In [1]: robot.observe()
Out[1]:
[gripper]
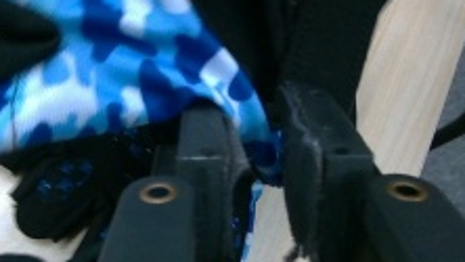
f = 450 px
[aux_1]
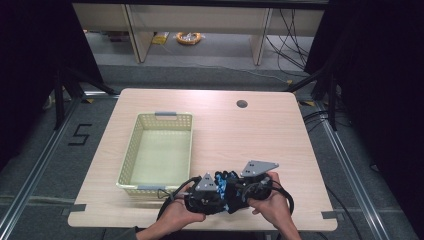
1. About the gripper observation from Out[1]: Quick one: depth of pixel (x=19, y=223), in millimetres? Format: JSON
{"result_mm": 132}
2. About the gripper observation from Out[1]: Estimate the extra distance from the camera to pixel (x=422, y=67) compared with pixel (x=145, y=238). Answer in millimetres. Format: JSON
{"result_mm": 146}
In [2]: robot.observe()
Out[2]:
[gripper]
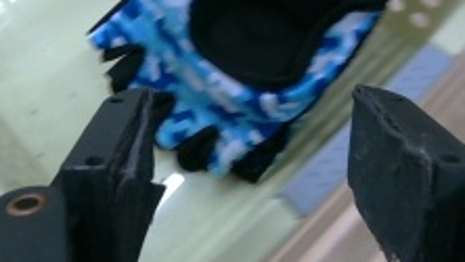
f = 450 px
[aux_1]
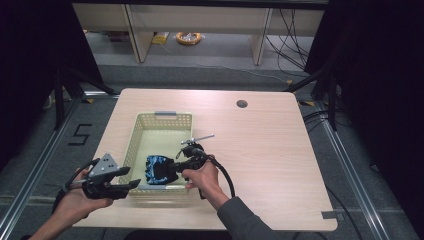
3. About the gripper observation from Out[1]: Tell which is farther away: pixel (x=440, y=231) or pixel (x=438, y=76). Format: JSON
{"result": "pixel (x=438, y=76)"}
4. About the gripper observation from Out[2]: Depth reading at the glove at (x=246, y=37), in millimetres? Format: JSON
{"result_mm": 186}
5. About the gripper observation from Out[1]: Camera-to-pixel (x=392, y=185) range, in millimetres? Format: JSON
{"result_mm": 72}
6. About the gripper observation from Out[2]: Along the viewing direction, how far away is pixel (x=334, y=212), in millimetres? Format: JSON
{"result_mm": 213}
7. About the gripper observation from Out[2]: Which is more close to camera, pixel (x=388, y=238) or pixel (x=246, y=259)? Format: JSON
{"result": "pixel (x=388, y=238)"}
